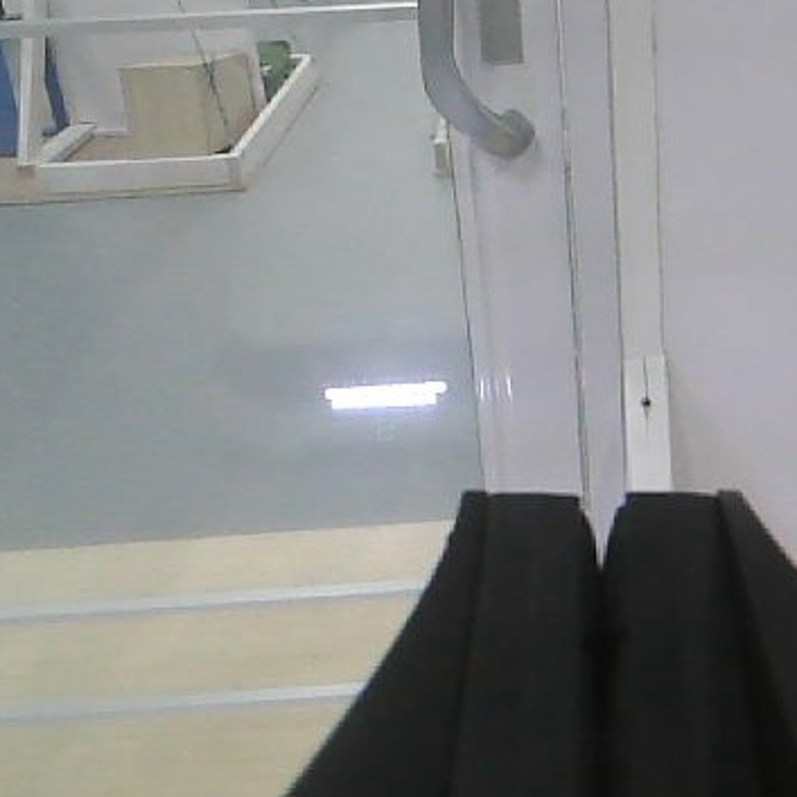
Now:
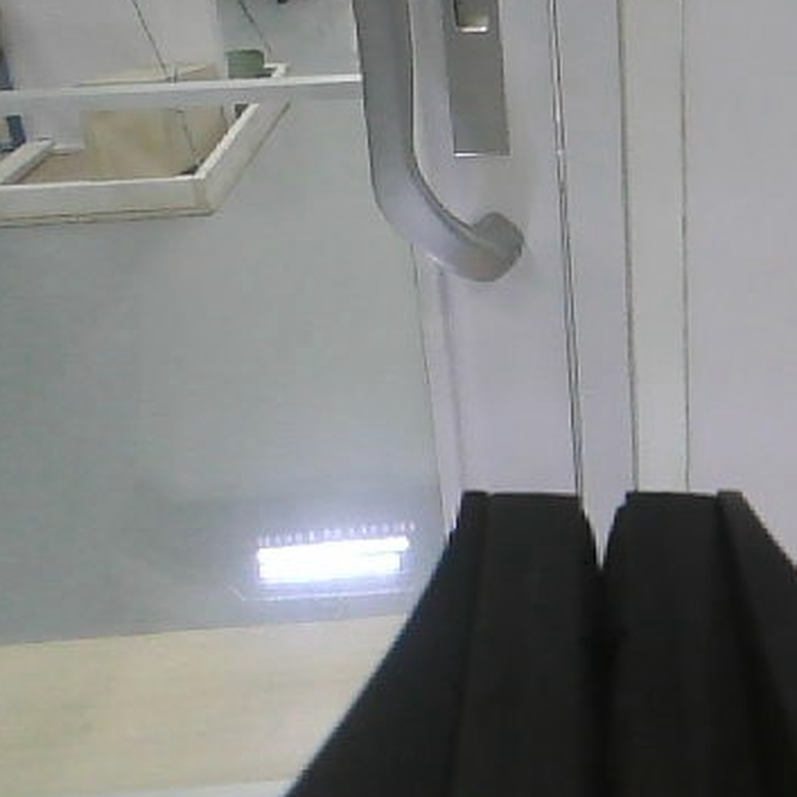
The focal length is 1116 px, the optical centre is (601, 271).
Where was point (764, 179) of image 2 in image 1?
[719, 86]
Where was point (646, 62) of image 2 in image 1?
out of view
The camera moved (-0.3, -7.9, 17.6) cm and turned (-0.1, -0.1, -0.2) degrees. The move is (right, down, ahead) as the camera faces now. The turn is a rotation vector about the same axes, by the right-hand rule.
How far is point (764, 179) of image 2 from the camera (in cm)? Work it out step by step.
In image 1: (719, 86)
Lens distortion: small
With the camera's turn undone = (719, 86) rotated by (0.1, 0.1, 0.2) degrees = (722, 84)
Disparity in y = 84 - 179 = -95 px
Pixels from centre = 84 - 271 = -187 px
Depth = (focal length * move down - pixels from centre * move ahead) / disparity = (1116 * (-7.9) - (-187) * 17.6) / (-95) = (-8816.4 - (-3291.2)) / (-95) = -5525.2 / (-95) = 58.2 cm
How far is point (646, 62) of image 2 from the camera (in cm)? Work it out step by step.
In image 1: out of view, so can't triangulate
Depth by eye ≈ 55.8 cm
